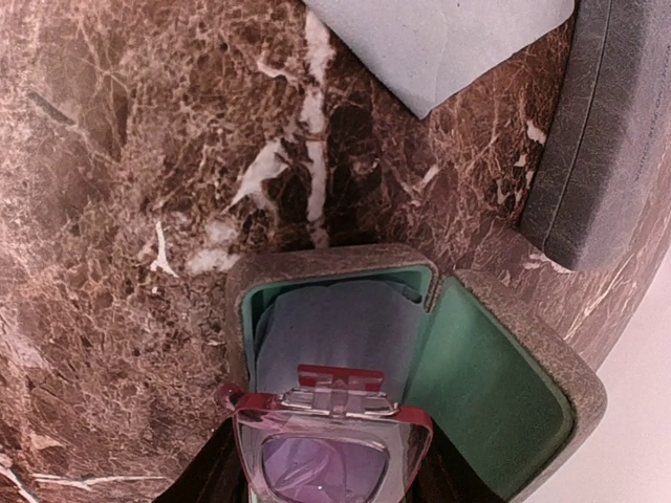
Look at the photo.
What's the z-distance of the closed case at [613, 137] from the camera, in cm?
9.9 centimeters
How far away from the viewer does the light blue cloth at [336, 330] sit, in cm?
10.5 centimeters
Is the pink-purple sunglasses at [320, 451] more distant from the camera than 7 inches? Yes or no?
no
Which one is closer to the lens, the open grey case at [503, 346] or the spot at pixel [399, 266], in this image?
the open grey case at [503, 346]
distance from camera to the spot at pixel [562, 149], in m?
0.120 meters
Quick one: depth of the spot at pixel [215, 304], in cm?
10.7 centimeters
